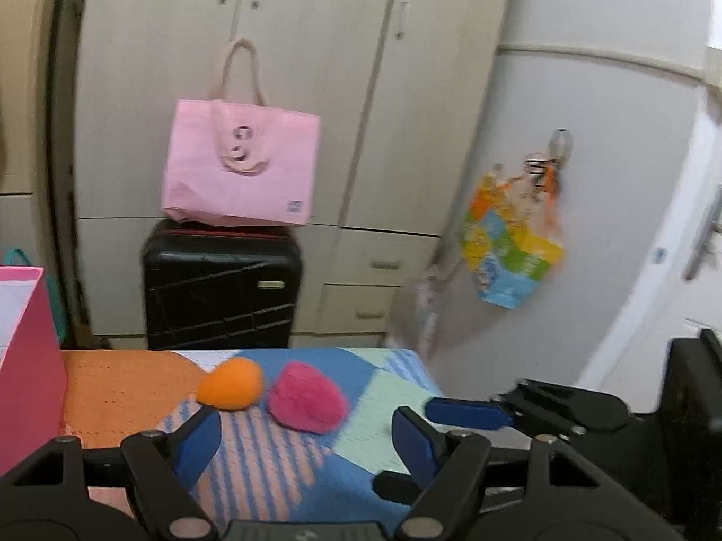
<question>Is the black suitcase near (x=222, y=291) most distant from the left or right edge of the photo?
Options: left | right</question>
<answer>right</answer>
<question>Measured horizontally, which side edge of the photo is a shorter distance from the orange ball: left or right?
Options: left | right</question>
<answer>left</answer>
